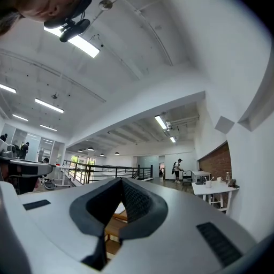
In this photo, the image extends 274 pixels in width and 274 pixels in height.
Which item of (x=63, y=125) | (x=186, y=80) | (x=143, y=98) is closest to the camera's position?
(x=186, y=80)

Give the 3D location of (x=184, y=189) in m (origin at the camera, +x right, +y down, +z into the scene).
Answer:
(2.298, 2.373, 3.151)

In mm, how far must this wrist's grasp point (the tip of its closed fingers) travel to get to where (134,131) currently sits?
5857

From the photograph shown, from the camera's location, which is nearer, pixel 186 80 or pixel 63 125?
pixel 186 80

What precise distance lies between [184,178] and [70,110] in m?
7.514

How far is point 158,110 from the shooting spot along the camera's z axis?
1.557 m

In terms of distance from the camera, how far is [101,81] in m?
2.045

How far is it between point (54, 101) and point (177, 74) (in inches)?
190.00

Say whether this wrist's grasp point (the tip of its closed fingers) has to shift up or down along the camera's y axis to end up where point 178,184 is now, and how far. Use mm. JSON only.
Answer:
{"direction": "down", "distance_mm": 2757}

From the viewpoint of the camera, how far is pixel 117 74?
1897 millimetres

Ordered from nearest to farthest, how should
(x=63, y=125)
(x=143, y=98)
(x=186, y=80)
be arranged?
1. (x=186, y=80)
2. (x=143, y=98)
3. (x=63, y=125)

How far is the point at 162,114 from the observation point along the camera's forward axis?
9.518ft

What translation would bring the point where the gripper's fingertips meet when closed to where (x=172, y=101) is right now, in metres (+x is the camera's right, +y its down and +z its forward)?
(0.647, -0.666, 1.221)

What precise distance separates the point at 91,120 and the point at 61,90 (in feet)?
5.921

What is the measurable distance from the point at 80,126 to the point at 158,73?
4485mm

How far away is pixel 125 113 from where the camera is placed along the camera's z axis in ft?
6.275

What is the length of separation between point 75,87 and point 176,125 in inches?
175.34

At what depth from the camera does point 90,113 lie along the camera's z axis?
3394 mm

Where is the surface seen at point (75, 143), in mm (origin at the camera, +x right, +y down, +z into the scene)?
(-3702, 365, 3975)

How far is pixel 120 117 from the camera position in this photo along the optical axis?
6.443 feet

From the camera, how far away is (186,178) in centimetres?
405.6

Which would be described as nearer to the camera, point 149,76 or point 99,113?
point 149,76

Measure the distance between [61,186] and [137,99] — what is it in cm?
374.2

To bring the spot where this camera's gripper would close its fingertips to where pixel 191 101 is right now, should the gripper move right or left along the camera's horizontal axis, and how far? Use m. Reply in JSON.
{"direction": "right", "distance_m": 1.023}

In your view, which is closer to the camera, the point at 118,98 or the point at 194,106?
the point at 118,98

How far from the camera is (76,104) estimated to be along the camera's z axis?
2954 millimetres

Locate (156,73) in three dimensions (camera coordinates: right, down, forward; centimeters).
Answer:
(51.1, -151.1, 169.2)
